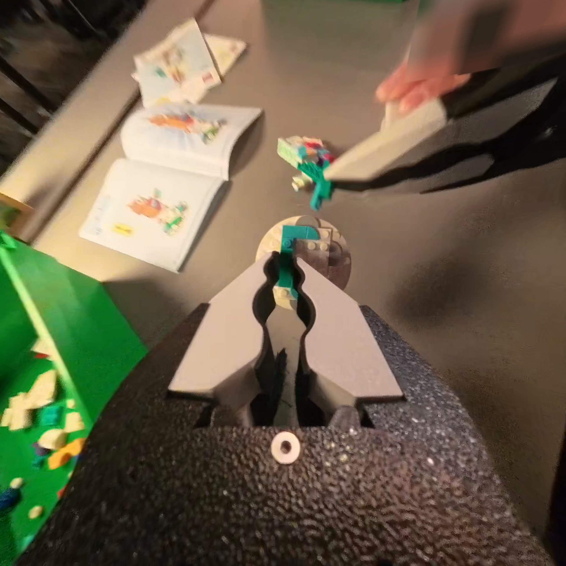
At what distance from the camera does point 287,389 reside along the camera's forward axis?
0.20 meters

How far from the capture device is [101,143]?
14.67 inches

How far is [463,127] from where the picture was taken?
4.55 inches

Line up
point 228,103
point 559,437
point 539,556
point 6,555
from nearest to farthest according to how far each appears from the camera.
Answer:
point 539,556 < point 559,437 < point 6,555 < point 228,103

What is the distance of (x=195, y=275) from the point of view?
0.26m

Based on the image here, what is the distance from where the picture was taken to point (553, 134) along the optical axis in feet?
0.41

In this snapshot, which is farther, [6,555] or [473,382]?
[6,555]

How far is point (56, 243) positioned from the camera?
32.3 centimetres

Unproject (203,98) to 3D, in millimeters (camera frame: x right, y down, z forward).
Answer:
(-118, -274, 353)

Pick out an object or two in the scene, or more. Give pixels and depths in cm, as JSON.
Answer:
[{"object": "open instruction booklet", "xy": [171, 183], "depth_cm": 29.6}, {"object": "small multicoloured brick model", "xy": [301, 151], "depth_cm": 22.4}, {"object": "grey table", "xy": [429, 245], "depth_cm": 21.2}, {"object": "round tan studded plate", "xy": [330, 257], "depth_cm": 15.7}, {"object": "green box", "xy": [46, 337], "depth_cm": 14.8}]

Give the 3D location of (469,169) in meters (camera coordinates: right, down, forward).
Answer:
(0.118, -0.072, 0.150)

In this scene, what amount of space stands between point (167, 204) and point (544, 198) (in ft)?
1.22

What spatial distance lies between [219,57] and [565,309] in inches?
20.55

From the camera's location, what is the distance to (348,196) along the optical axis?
0.25 metres

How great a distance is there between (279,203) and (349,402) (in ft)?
0.77

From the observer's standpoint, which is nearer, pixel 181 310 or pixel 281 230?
pixel 281 230

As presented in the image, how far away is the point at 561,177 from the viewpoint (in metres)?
0.20

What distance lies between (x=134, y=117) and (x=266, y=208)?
24.3 cm
